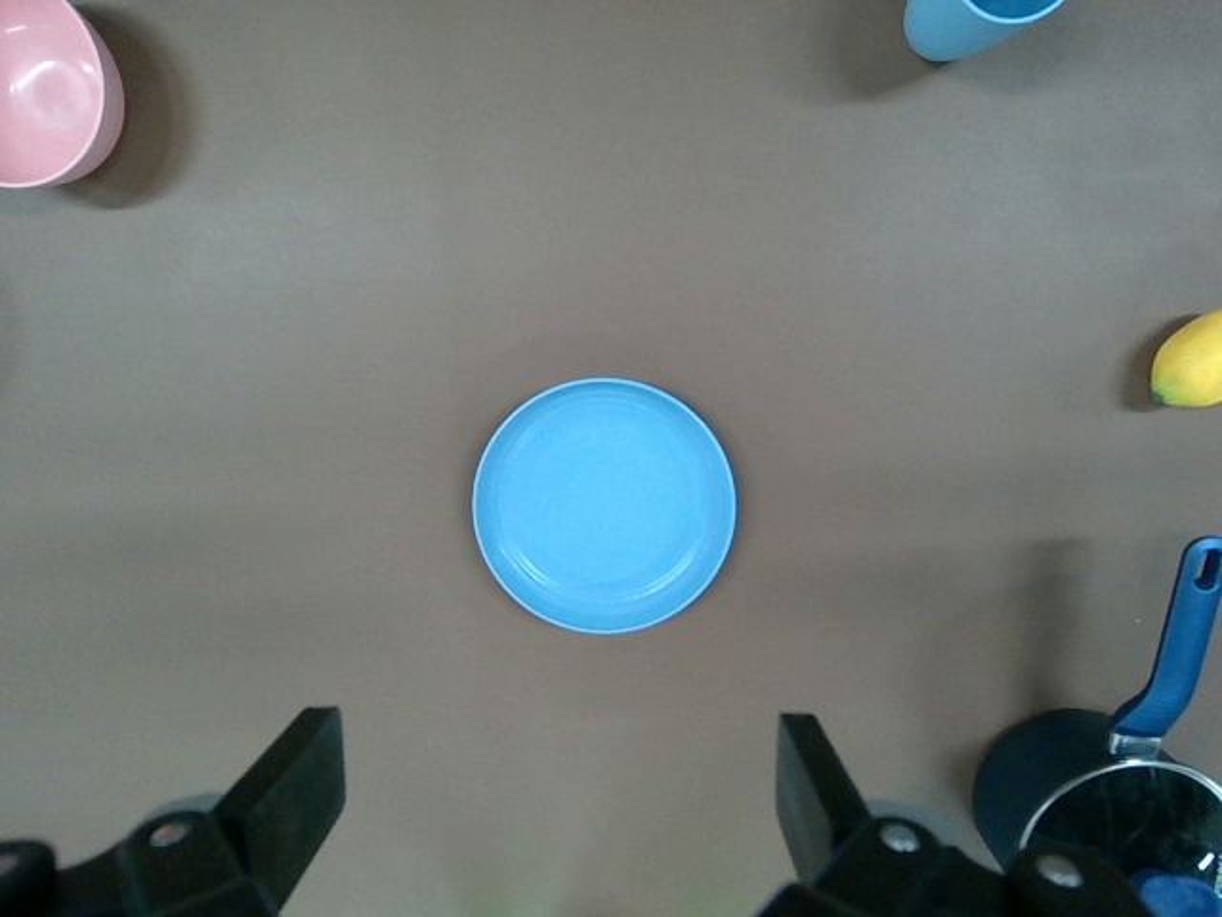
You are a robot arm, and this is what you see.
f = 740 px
Question: Can the hand, opened 10 inches, get around the blue plate? Reply YES or NO.
Answer: YES

